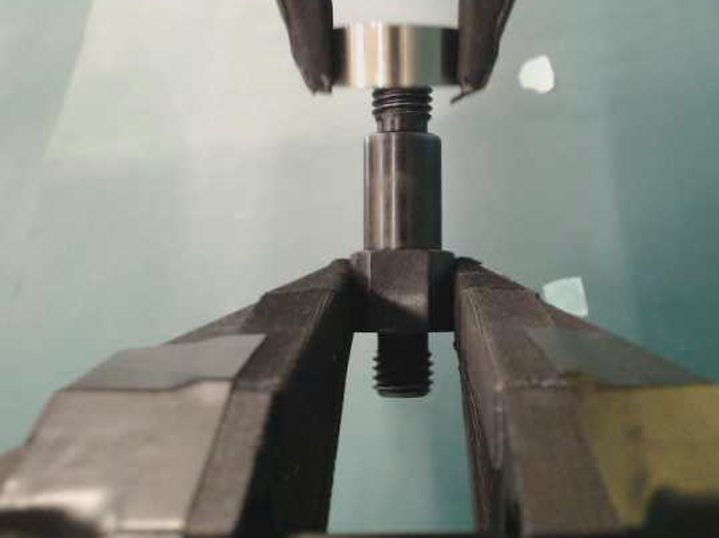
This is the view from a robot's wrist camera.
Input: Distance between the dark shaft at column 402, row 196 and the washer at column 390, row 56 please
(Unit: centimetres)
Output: About 2.5 centimeters.
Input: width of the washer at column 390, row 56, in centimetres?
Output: About 1.1 centimeters.
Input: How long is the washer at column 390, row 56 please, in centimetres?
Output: About 2.2 centimeters.
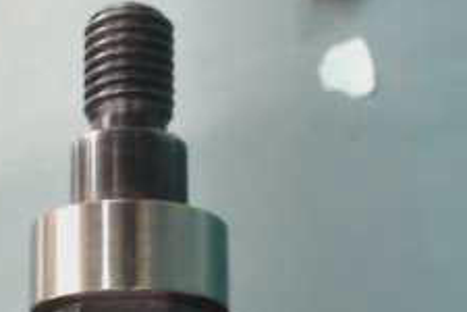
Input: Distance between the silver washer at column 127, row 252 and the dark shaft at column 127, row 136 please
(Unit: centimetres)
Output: About 1.5 centimeters.
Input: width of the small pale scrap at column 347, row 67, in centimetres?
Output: About 1.2 centimeters.
